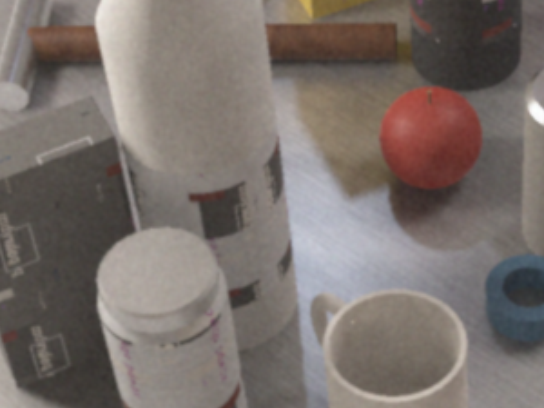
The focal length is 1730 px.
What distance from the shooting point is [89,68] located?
1.238 metres

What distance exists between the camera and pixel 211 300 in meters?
0.908

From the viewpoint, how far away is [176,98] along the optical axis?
2.937 ft

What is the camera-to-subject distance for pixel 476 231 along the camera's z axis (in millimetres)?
1097

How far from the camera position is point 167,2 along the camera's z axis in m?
0.869

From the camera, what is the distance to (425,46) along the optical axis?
1174mm

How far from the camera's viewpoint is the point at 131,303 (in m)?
0.899
